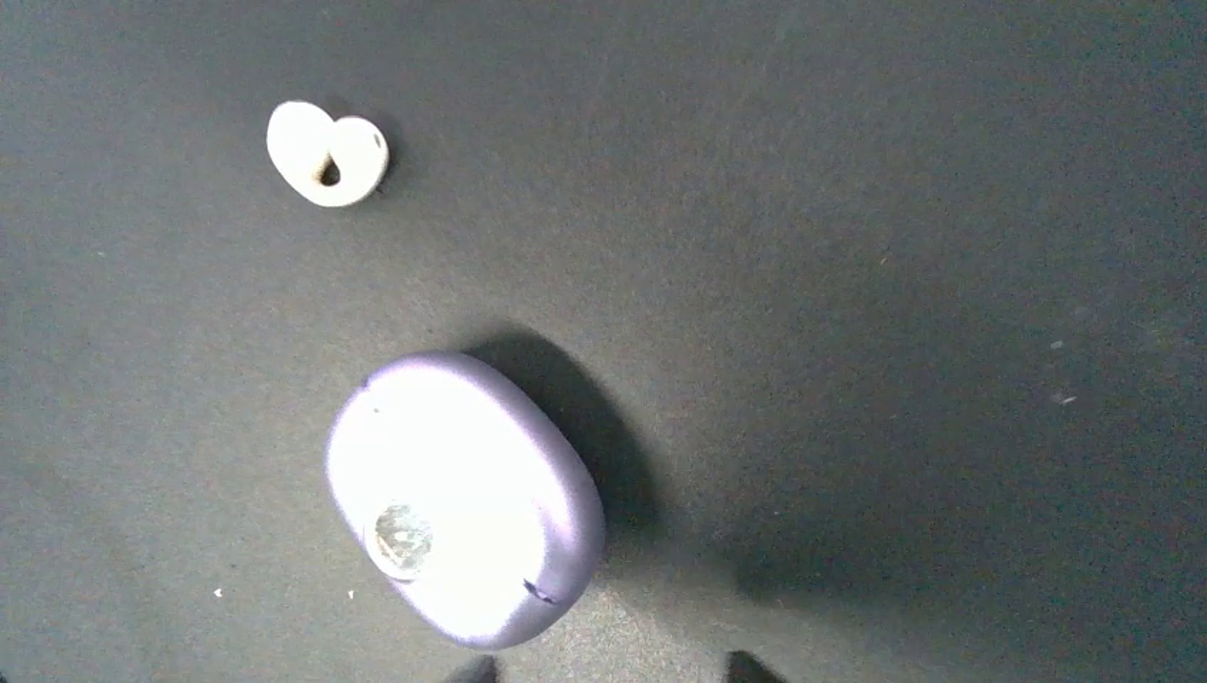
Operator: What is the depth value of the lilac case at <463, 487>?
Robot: About 11.8 cm
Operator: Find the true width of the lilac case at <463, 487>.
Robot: About 6.2 cm
